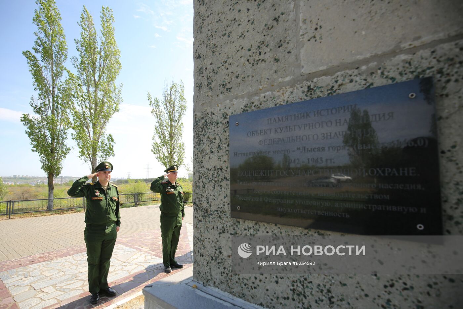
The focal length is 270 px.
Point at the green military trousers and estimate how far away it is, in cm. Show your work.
Position in the image: (99, 254)
Edge pixels: (96, 291), (101, 227)
Apparent span = √((101 - 96)² + (291 - 227)²) = 64 px
True span ≈ 83.5 cm
Depth = focal length × true span / apparent span = 270 × 83.5 / 64 = 352.3 cm
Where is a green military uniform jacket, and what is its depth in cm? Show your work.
Position in the image: (98, 202)
Edge pixels: (76, 180), (120, 225)
Apparent span = √((120 - 76)² + (225 - 180)²) = 63 px
True span ≈ 83.1 cm
Depth = focal length × true span / apparent span = 270 × 83.1 / 63 = 356.1 cm
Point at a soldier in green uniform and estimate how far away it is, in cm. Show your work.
Position in the image: (99, 227)
Edge pixels: (98, 164), (98, 300)
Apparent span = 300 - 164 = 136 px
True span ≈ 177.6 cm
Depth = focal length × true span / apparent span = 270 × 177.6 / 136 = 352.6 cm
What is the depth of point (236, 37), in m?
2.044
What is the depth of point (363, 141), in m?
1.504
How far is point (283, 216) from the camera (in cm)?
173.3
